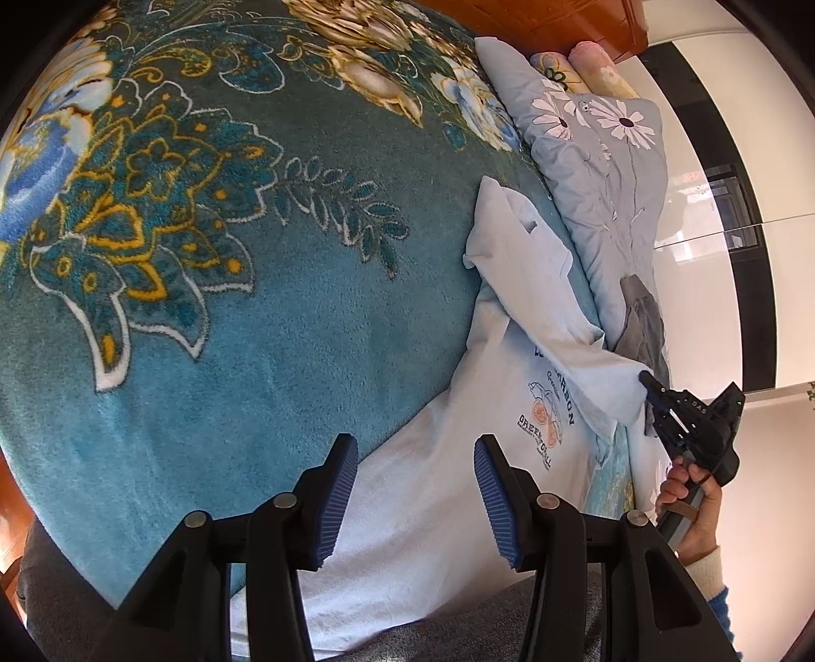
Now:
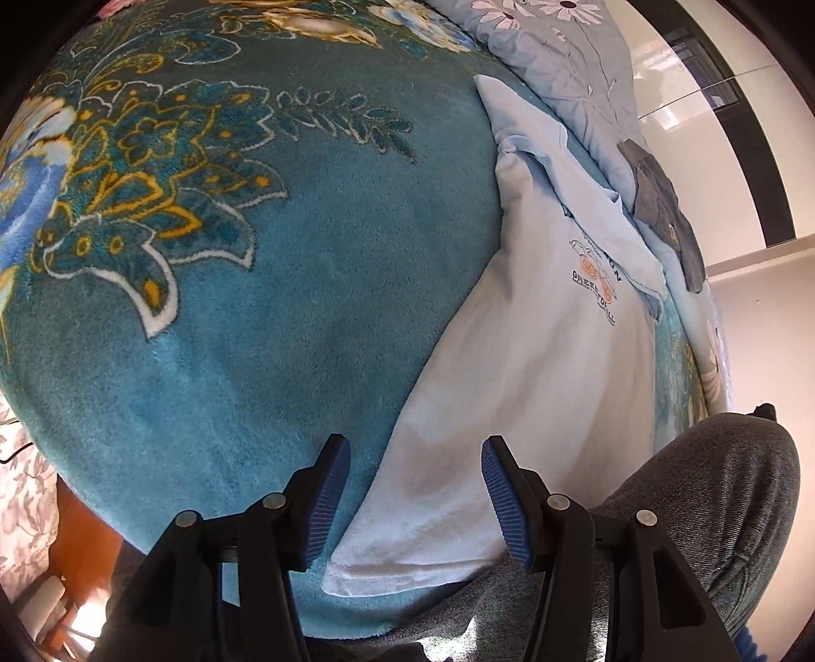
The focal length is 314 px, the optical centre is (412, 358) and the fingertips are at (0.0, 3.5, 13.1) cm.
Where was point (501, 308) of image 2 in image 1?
[421, 456]
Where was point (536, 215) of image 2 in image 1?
[498, 359]
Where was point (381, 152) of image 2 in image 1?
[364, 259]
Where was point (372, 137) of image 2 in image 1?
[361, 239]
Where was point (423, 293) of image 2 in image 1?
[349, 423]
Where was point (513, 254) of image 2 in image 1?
[453, 403]
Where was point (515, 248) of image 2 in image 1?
[458, 397]
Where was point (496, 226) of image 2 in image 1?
[453, 363]
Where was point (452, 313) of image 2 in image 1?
[373, 448]
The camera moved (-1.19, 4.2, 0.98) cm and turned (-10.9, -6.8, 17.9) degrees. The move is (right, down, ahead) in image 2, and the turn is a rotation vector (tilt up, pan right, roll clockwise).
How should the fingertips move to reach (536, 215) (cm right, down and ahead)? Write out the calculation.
Same point in image 1: (498, 359)
Lens distortion: too large to triangulate
Depth by eye ≈ 21.8 cm
Right of the camera ≈ 10.0 cm
Down from the camera ≈ -11.5 cm
From the fingertips = (right, down, depth) - fingertips = (10.0, -11.5, 21.8) - (0.0, 3.5, 13.1) = (10.0, -15.0, 8.7) cm
Would closing now pinch that exact spot? no
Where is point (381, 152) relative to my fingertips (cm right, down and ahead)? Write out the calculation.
Same point in image 1: (364, 259)
Lens distortion: too large to triangulate
Depth by eye ≈ 15.9 cm
Right of the camera ≈ -1.8 cm
Down from the camera ≈ -12.5 cm
From the fingertips = (right, down, depth) - fingertips = (-1.8, -12.5, 15.9) - (0.0, 3.5, 13.1) = (-1.8, -16.0, 2.8) cm
Would closing now pinch that exact spot? no
